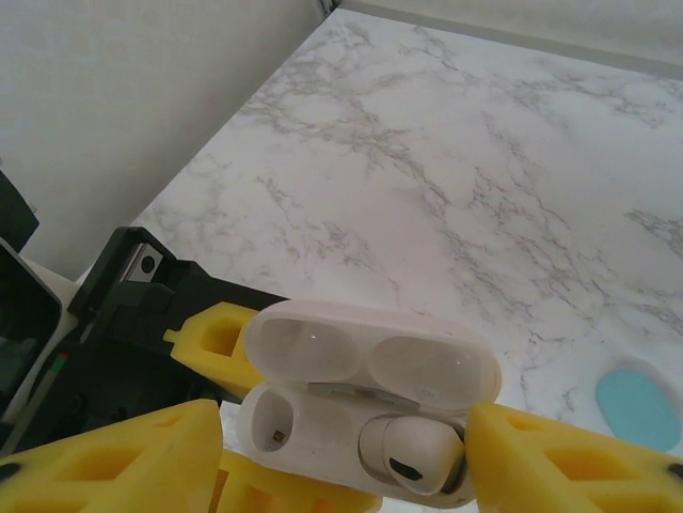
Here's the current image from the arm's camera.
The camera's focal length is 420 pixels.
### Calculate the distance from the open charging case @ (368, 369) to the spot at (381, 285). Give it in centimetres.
34.7 centimetres.

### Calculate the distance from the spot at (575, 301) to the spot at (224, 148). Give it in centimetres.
51.7 centimetres.

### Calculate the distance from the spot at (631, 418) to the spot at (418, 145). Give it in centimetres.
35.1 centimetres.

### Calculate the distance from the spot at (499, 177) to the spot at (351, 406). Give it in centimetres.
40.9 centimetres.

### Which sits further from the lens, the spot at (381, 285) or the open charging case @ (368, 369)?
The spot at (381, 285).

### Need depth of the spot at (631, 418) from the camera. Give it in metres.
0.299 metres.

